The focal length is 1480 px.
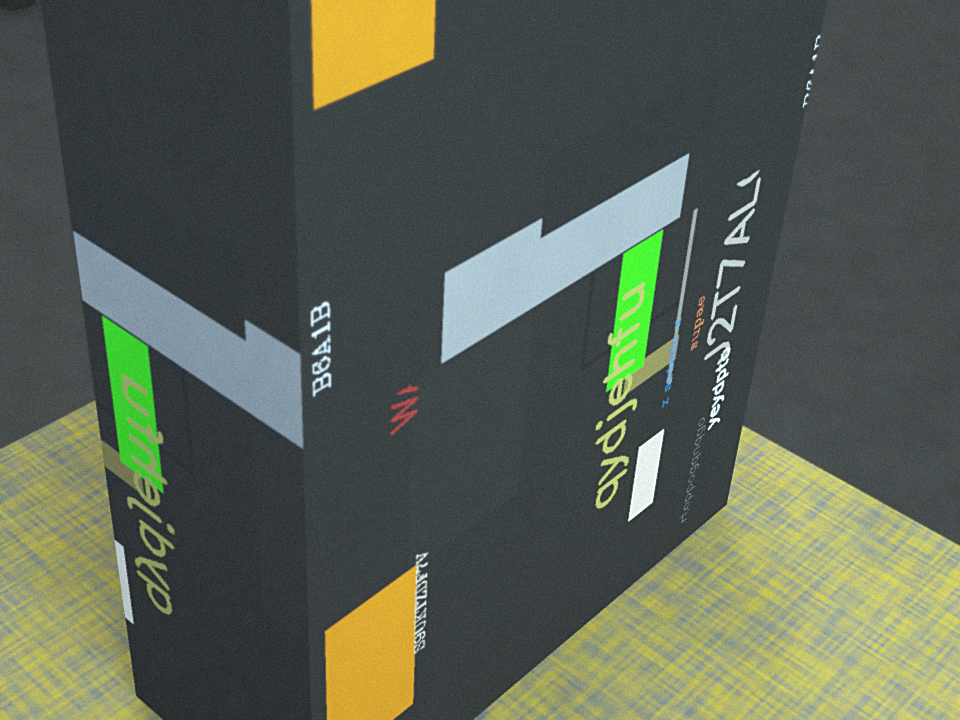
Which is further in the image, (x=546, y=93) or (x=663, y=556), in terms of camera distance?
(x=663, y=556)

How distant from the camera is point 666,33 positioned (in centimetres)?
26.7

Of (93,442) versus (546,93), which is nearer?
(546,93)

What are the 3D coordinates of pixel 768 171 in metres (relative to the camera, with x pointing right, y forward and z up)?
(0.063, 0.324, 0.041)

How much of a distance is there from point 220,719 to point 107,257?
0.349 ft

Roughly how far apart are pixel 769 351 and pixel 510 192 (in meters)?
1.698

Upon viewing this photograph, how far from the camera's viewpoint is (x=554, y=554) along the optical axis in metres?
0.327

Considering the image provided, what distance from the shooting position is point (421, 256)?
0.786 feet

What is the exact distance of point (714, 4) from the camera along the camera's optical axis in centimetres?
27.5

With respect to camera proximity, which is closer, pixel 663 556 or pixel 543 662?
pixel 543 662

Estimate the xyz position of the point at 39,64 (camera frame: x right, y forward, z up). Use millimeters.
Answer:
(-734, 2463, 493)

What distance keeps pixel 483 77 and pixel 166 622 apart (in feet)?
0.456

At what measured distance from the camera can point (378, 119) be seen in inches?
8.52

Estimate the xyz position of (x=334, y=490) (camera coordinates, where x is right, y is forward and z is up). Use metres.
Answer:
(-0.025, 0.250, -0.022)

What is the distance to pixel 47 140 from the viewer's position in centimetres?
226.0

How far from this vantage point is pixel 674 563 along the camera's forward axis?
377mm

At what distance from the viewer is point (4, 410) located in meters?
1.740

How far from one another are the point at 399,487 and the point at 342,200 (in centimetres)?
6.7

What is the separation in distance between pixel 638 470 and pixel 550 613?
0.127 feet

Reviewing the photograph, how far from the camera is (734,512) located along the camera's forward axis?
39.4cm

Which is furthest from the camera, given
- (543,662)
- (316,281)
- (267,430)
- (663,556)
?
(663,556)

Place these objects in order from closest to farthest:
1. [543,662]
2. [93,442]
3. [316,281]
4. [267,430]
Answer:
[316,281], [267,430], [543,662], [93,442]

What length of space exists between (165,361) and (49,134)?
2136mm
